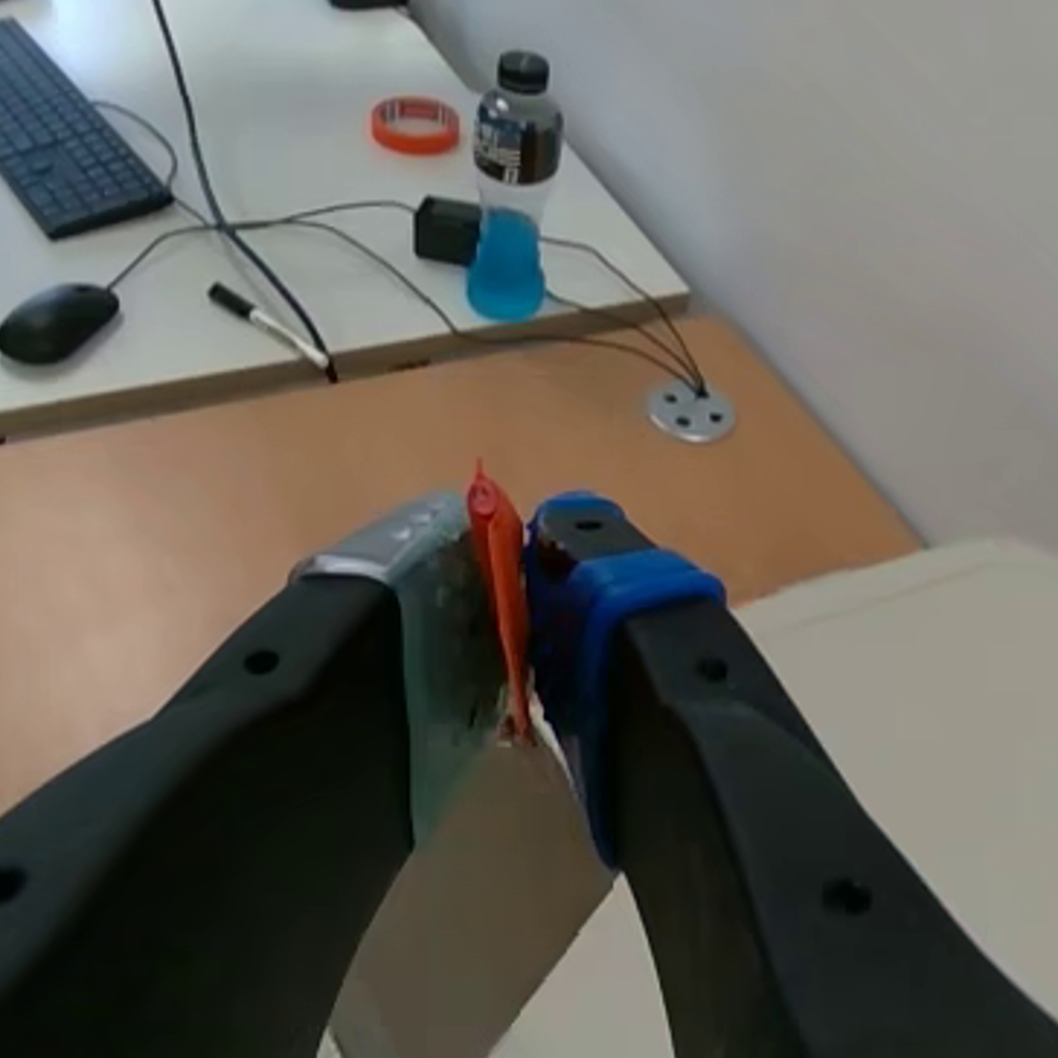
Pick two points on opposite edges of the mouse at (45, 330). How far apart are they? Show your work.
Real span ≈ 8.8 cm
Opposite edges: (14, 359), (96, 285)
Apparent span = √((96 - 14)² + (359 - 285)²) = 110 px
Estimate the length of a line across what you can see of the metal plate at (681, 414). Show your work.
Real span ≈ 7.2 cm
Opposite edges: (650, 403), (734, 424)
Apparent span = √((734 - 650)² + (424 - 403)²) = 87 px
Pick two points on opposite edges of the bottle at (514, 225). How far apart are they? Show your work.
Real span ≈ 22.2 cm
Opposite edges: (511, 319), (522, 54)
Apparent span = √((522 - 511)² + (319 - 54)²) = 265 px
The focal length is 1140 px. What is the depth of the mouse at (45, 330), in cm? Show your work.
Depth = focal length × real span / apparent span = 1140 × 8.8 / 110 = 91.2 cm
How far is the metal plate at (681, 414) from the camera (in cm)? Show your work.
Depth = focal length × real span / apparent span = 1140 × 7.2 / 87 = 94.3 cm
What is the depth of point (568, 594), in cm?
11.0
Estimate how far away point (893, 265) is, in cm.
83.0
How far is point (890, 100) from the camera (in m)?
0.79
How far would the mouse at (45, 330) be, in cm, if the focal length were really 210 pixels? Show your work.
Depth = focal length × real span / apparent span = 210 × 8.8 / 110 = 16.8 cm
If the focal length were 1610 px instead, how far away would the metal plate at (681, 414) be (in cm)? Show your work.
Depth = focal length × real span / apparent span = 1610 × 7.2 / 87 = 133.2 cm
